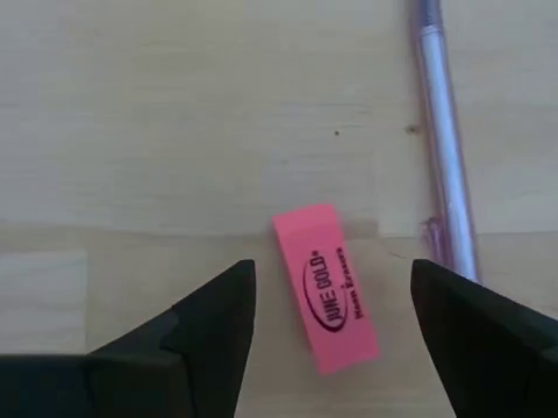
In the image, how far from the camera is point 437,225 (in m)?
0.122

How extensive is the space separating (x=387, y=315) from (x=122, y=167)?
3.82 inches

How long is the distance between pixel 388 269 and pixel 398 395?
0.040 metres

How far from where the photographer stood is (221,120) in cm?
12.6

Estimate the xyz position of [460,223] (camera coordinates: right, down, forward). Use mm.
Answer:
(60, 5, 119)

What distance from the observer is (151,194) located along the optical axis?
121 millimetres

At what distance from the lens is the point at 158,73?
127 millimetres

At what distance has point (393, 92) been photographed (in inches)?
5.13

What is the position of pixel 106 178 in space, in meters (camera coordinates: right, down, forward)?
(-0.054, -0.010, 0.121)

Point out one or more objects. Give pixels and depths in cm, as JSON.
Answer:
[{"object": "pink eraser", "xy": [334, 307], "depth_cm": 11.3}, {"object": "purple pen", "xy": [444, 152], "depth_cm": 12.3}]

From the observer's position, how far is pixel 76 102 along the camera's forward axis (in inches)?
4.87

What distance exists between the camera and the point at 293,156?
12.5cm

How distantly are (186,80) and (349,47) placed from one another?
5.7cm

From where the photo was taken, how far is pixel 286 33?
131 millimetres

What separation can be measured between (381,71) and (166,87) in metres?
0.074
